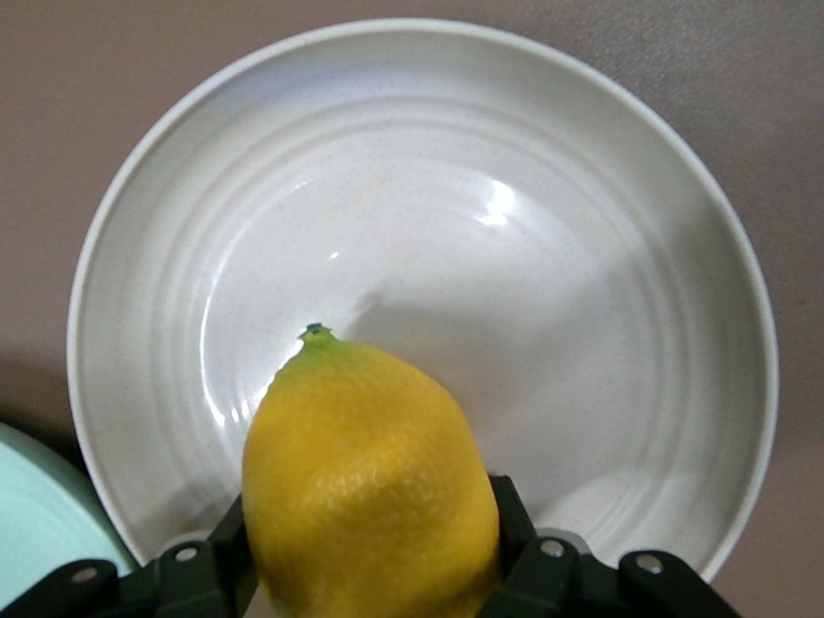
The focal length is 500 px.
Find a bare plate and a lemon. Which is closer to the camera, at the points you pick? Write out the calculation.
Bare plate: at (442, 192), depth ~ 14.2 cm
Lemon: at (370, 509), depth ~ 10.2 cm
Depths: 10.2 < 14.2
Closer: lemon
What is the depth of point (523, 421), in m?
0.149
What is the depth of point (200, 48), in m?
0.154
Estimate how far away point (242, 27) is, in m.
0.151
